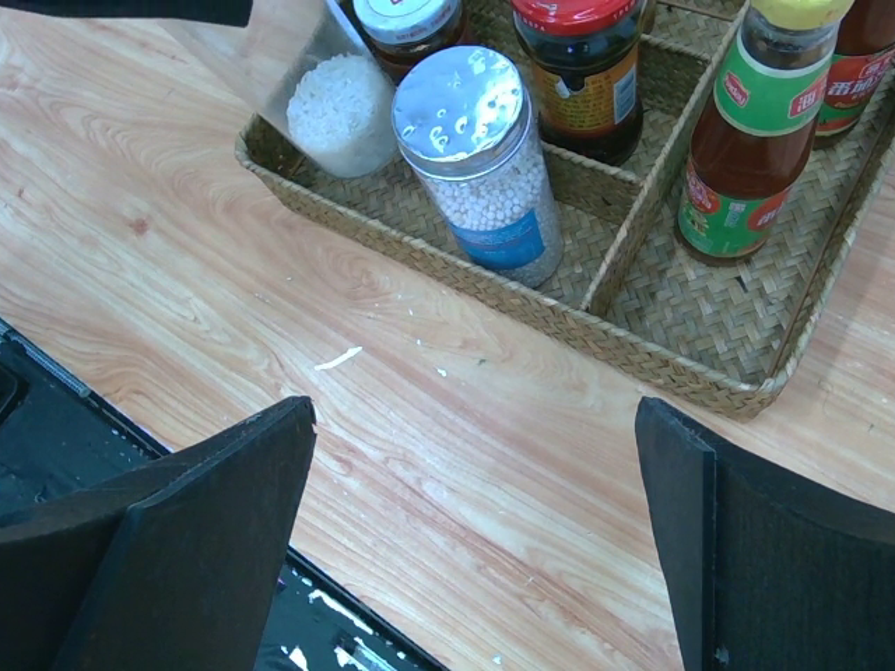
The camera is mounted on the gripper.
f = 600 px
the woven tray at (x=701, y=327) along-axis offset from the fingertips: 5.8 in
the white-lidded jar at (x=463, y=112) left-right offset from the fingertips: left by 0.3 in
the woven tray L/R of the gripper: right
